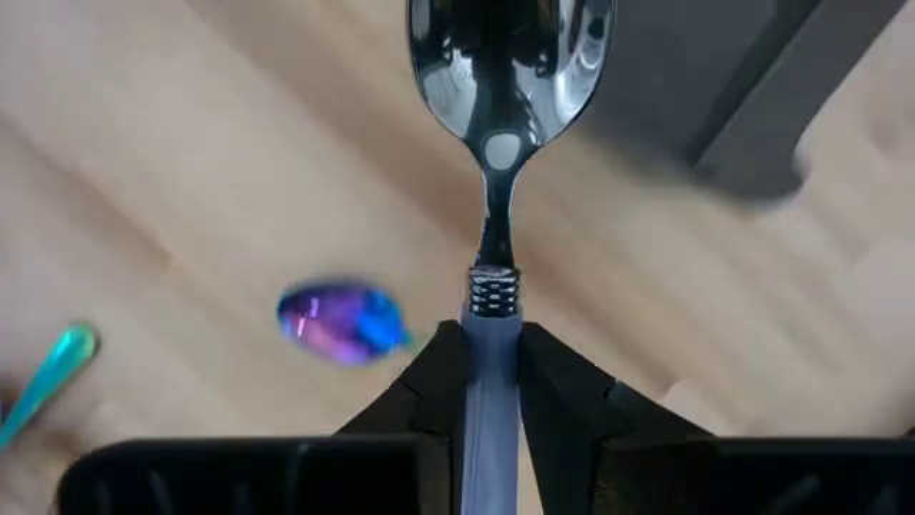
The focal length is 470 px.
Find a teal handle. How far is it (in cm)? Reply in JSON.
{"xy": [52, 364], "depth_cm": 25.9}
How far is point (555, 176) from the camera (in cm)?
24.5
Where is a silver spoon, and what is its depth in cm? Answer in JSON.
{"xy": [495, 170], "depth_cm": 9.3}
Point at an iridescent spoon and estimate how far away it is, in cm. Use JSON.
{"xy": [340, 321], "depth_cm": 23.5}
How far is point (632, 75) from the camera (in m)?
0.236
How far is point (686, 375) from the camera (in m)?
0.256
